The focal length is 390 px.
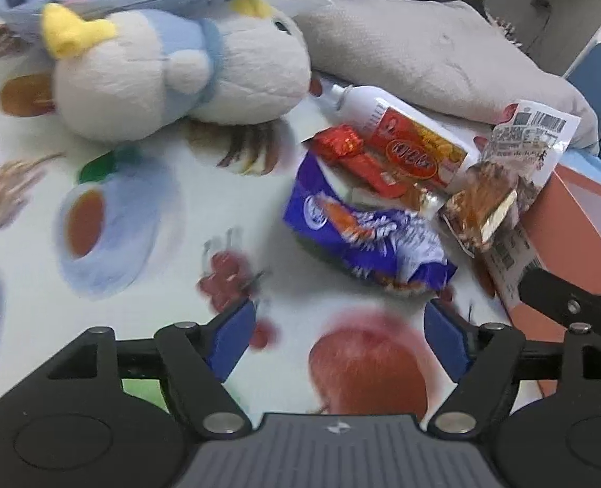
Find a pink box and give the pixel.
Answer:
(599, 231)

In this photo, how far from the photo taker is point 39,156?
0.245 meters

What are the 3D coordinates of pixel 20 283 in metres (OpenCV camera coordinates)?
(-0.168, 0.026, 0.190)

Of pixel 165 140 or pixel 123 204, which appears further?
pixel 165 140

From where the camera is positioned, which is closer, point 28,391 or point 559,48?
point 28,391

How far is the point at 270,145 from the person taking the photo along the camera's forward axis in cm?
35.6

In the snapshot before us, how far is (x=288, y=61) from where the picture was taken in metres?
0.298

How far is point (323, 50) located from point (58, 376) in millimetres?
473

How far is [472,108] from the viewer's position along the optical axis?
0.539m

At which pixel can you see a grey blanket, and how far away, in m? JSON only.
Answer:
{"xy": [420, 37], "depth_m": 0.531}

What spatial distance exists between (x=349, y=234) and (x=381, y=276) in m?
0.047

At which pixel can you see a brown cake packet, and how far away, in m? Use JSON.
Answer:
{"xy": [504, 184], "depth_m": 0.328}

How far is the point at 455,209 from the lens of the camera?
1.213ft

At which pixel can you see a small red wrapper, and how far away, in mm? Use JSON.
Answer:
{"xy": [357, 152], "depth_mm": 387}

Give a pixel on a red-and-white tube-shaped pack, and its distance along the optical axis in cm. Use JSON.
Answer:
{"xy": [404, 142], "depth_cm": 39.2}

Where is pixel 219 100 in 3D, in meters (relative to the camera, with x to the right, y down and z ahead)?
(-0.066, -0.111, 0.290)

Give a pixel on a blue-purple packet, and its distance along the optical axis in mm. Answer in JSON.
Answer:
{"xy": [368, 236], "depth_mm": 262}

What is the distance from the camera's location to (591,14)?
1.361m

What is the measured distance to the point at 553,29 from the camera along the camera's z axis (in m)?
1.614

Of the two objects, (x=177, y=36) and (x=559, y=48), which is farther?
(x=559, y=48)

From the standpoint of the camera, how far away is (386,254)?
0.281m

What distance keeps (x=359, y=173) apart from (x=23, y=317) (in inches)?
11.75

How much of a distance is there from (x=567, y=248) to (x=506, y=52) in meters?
0.612
